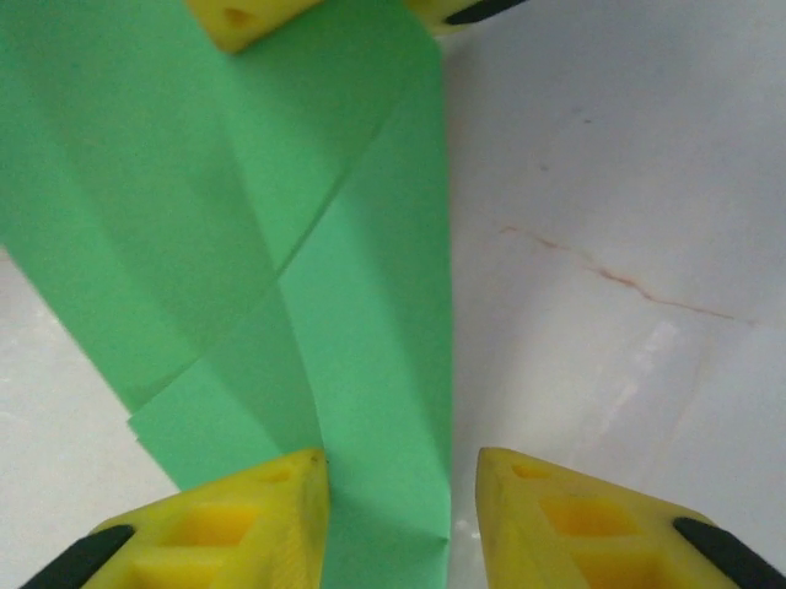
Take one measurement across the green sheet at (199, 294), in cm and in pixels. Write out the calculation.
Physical size ≈ 9.1 cm
Edges: (42, 294), (448, 294)
Size in pixels = 448 - 42 = 406 px
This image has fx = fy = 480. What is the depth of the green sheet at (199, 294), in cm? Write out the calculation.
Depth = focal length · physical size / size in pixels = 480 · 9.1 / 406 = 10.8 cm
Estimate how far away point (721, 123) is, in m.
0.111
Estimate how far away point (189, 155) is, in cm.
10.9
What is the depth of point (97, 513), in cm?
10.5
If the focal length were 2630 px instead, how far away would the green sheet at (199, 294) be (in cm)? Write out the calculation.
Depth = focal length · physical size / size in pixels = 2630 · 9.1 / 406 = 58.9 cm
